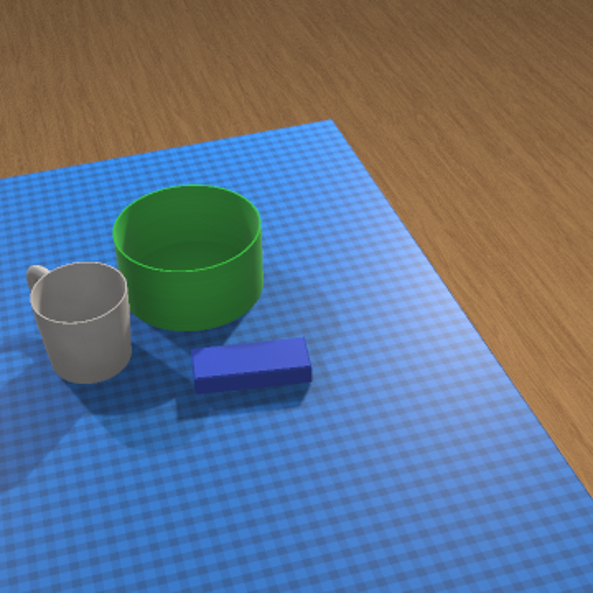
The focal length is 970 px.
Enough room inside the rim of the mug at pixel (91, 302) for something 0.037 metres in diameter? Yes
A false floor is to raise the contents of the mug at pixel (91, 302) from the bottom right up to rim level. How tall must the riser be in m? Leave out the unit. 0.061
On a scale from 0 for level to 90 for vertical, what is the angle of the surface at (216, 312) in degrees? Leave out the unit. 90
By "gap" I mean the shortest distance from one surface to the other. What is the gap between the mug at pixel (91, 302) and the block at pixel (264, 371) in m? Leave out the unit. 0.048
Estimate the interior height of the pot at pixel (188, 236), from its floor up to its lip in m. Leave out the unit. 0.059
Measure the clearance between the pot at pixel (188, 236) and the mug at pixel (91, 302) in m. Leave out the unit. 0.018
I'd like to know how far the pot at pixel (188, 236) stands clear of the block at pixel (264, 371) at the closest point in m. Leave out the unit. 0.038
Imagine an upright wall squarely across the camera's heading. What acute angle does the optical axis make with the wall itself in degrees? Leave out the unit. 50
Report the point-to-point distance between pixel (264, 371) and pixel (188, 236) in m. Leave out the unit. 0.195
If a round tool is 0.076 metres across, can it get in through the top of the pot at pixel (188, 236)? Yes
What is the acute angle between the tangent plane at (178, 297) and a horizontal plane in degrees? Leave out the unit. 90
